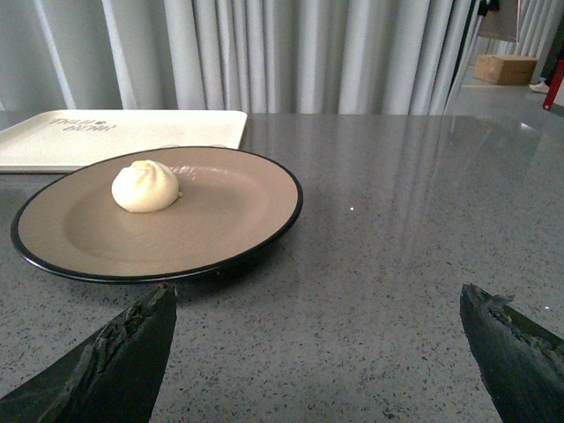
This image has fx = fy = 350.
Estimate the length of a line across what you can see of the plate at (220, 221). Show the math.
Real size ~ 20.9 cm
Edge pixels: (11, 226), (302, 204)
Size in pixels = sqrt((302 - 11)**2 + (226 - 204)**2) = 292 px
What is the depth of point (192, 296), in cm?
25.9
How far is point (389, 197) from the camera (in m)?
0.40
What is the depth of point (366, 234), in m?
0.33
